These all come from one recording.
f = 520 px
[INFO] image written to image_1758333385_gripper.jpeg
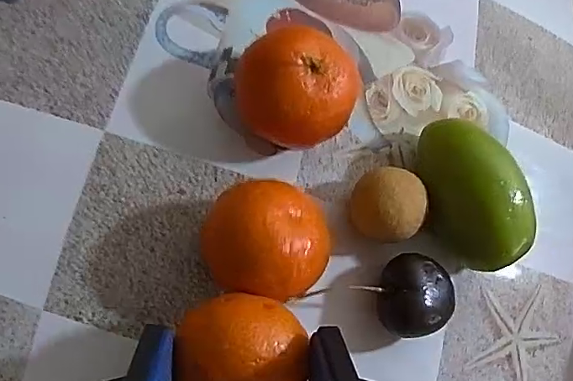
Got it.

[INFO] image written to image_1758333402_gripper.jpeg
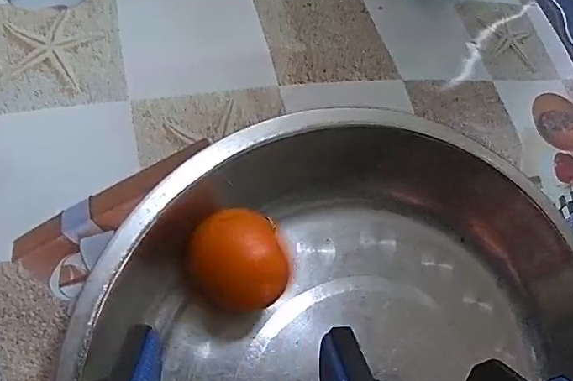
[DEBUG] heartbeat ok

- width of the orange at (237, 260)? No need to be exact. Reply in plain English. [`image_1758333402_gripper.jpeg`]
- roughly 0.03 m
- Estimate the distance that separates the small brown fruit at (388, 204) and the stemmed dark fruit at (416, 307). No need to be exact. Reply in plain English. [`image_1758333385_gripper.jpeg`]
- It's about 0.03 m.
